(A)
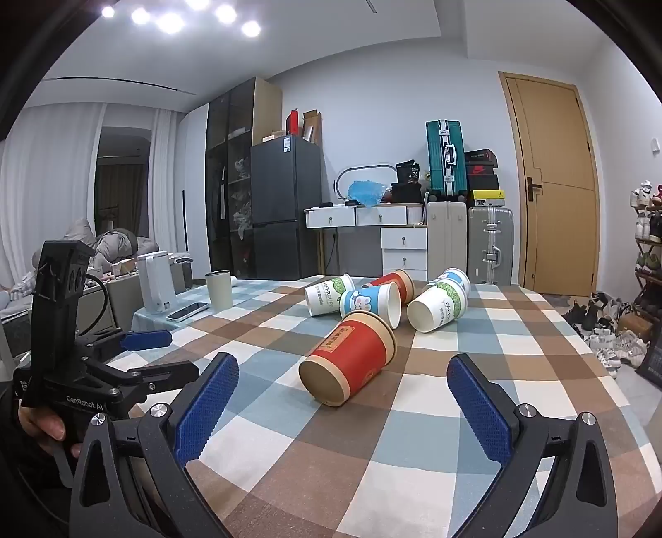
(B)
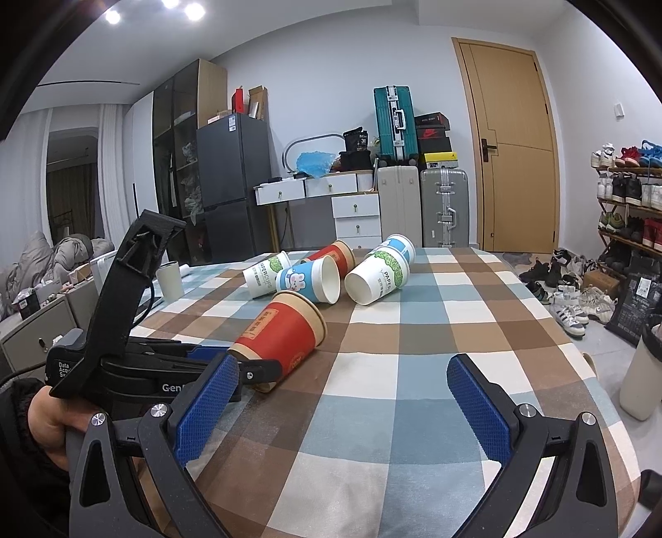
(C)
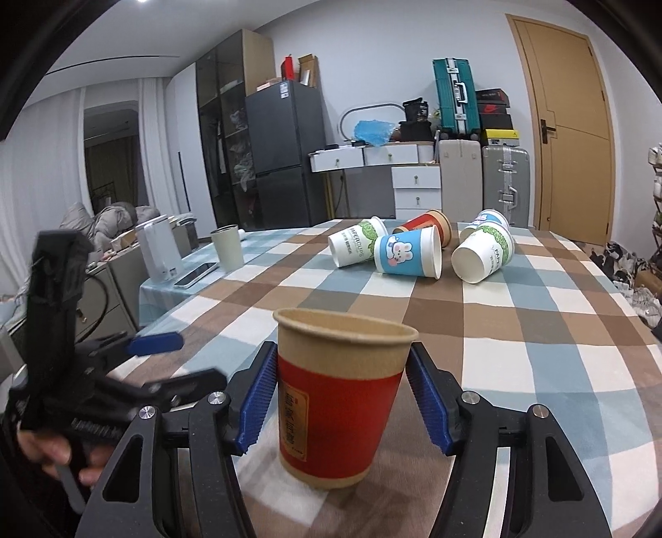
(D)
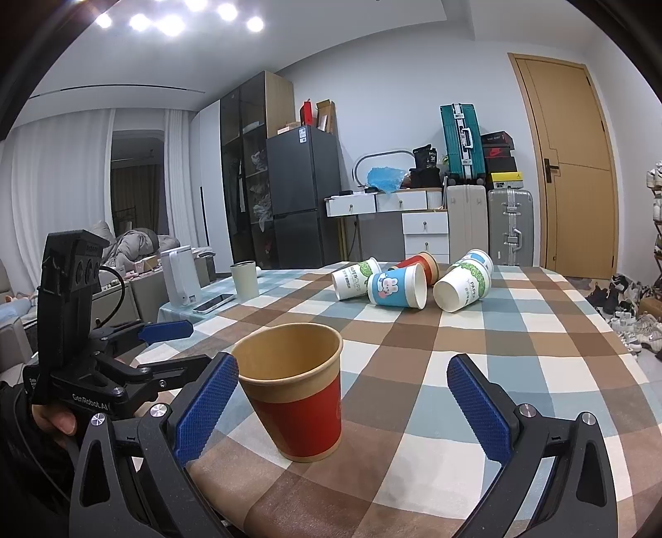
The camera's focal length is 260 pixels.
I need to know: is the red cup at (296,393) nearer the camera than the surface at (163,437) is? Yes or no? No
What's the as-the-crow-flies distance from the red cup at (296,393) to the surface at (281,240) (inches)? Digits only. 92.5
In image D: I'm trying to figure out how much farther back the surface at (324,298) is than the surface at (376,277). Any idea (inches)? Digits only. 3.3
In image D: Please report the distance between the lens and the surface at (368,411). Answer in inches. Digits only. 7.8
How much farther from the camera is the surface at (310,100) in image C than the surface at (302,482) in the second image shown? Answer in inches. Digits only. 67.1
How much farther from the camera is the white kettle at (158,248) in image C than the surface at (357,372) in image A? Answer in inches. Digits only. 17.7
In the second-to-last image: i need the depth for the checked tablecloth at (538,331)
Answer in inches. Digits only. 8.0
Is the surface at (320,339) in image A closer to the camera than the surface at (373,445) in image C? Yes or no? No
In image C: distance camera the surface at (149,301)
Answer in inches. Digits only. 28.7
